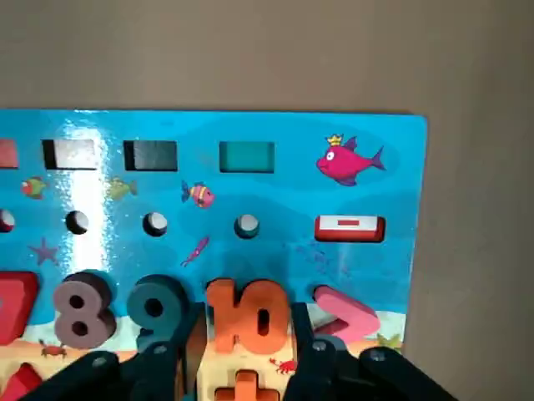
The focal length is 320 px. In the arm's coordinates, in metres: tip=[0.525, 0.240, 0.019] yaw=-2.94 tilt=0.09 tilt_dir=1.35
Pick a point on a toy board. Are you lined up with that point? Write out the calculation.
Toy board: at (299, 200)
Going straight down, the gripper lands at: (251, 311)
Offset right in the image ~ 0.023 m
Offset up in the image ~ 0.054 m
Image right, in the arm's axes = (cos(yaw), sin(yaw)) = (cos(-2.94), sin(-2.94)) = (-0.980, -0.200)
Image up, in the arm's axes = (-sin(yaw), cos(yaw)) = (0.200, -0.980)
Move = offset right * image right + offset up * image up = 0.023 * (-0.980, -0.200) + 0.054 * (0.200, -0.980) = (-0.012, -0.058) m
Goal = tip + move = (0.525, 0.240) + (-0.012, -0.058) = (0.513, 0.182) m
Distance to move = sqrt((-0.012)**2 + (-0.058)**2) = 0.059 m
Lined up (within 0.02 m)? 0.059 >= 0.02, so no
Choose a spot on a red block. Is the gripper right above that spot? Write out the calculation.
Red block: at (19, 286)
Going straight down, the gripper lands at: (251, 311)
Offset right in the image ~ -0.117 m
Offset up in the image ~ 0.013 m
Image right, in the arm's axes = (cos(yaw), sin(yaw)) = (cos(-2.94), sin(-2.94)) = (-0.980, -0.200)
Image up, in the arm's axes = (-sin(yaw), cos(yaw)) = (0.200, -0.980)
Move = offset right * image right + offset up * image up = -0.117 * (-0.980, -0.200) + 0.013 * (0.200, -0.980) = (0.117, 0.011) m
Goal = tip + move = (0.525, 0.240) + (0.117, 0.011) = (0.642, 0.251) m
Distance to move = sqrt(0.117**2 + 0.011**2) = 0.118 m
Lined up (within 0.02 m)? 0.118 >= 0.02, so no
